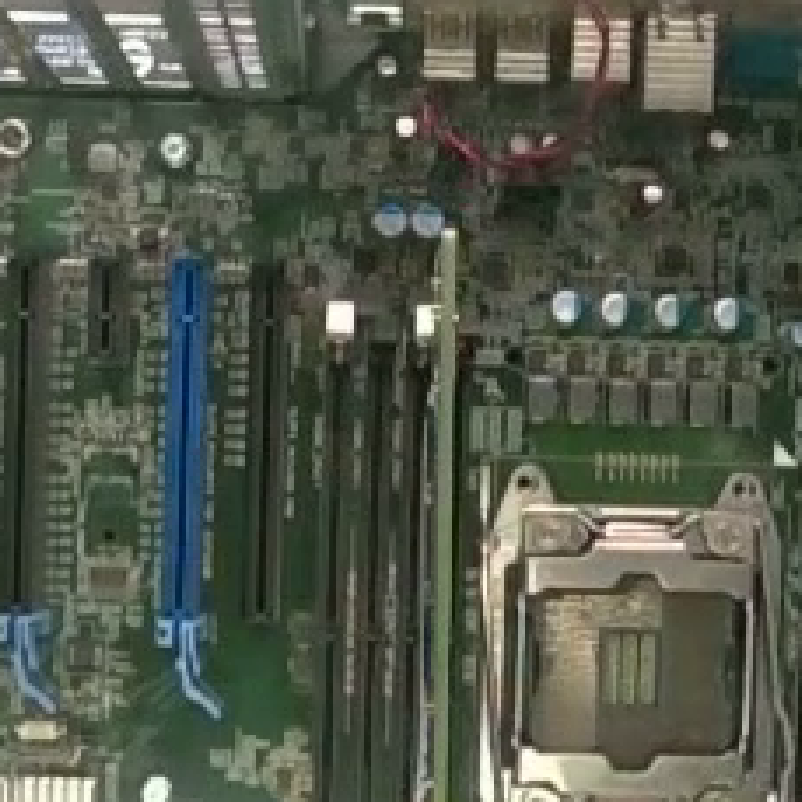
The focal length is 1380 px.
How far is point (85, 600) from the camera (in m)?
0.356
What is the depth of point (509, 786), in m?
0.355
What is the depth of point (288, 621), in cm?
35.7
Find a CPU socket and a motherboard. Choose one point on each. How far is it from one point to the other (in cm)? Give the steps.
CPU socket: at (635, 719), depth ≈ 35.5 cm
Motherboard: at (323, 534), depth ≈ 35.5 cm
Gap across the image ≈ 9.3 cm
Depth gap = 35.5 − 35.5 = 0.0 cm
Straight-line distance = √(gap across the image² + depth gap²) = √(9.3² + 0.0²) = 9.3 cm
